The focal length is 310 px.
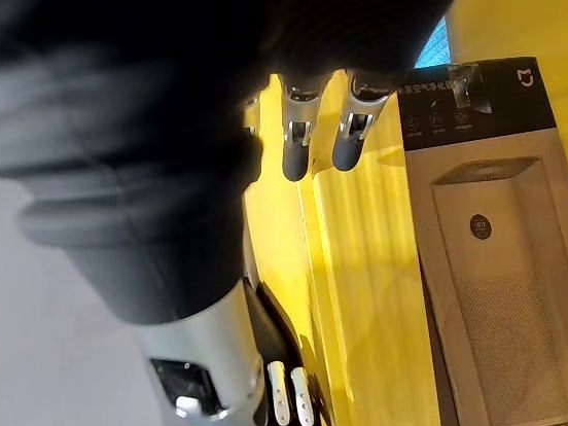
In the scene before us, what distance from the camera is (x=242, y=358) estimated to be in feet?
0.356

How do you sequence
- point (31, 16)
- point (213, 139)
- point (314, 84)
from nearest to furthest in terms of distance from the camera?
point (31, 16)
point (213, 139)
point (314, 84)

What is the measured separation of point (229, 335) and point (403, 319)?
10.6 cm

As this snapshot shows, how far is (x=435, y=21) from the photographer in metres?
0.069

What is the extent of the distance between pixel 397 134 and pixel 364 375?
0.129m

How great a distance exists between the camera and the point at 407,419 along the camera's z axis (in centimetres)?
16.9

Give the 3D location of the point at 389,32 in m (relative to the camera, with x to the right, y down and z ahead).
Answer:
(0.022, -0.037, 0.066)

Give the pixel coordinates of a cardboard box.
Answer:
(512, 308)

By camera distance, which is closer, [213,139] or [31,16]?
[31,16]

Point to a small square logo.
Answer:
(523, 76)

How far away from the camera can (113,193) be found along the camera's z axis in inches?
2.50

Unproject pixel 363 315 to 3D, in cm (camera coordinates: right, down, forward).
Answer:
(4.3, 5.6, 16.9)

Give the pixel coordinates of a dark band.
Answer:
(467, 107)

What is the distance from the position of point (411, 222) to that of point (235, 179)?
5.54 inches

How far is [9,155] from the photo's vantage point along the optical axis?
0.187 ft

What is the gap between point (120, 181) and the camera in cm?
6.2

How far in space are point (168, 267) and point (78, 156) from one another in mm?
33

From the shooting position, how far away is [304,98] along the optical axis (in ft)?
0.437

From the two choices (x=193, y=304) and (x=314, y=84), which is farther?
(x=314, y=84)

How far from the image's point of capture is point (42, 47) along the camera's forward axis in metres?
0.043
